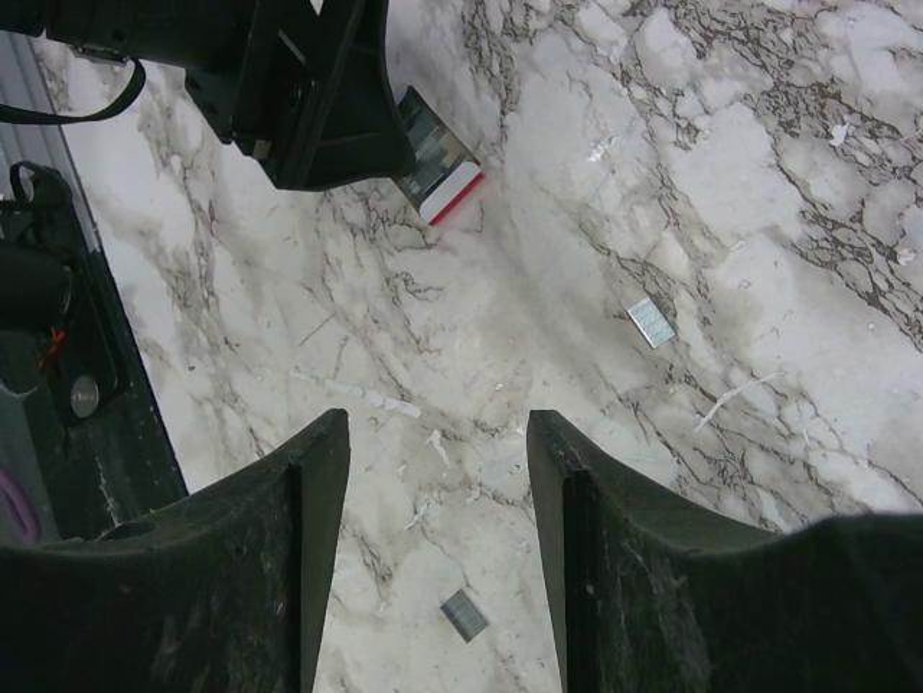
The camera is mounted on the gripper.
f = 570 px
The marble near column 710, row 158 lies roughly eighteen centimetres from the fingertips.
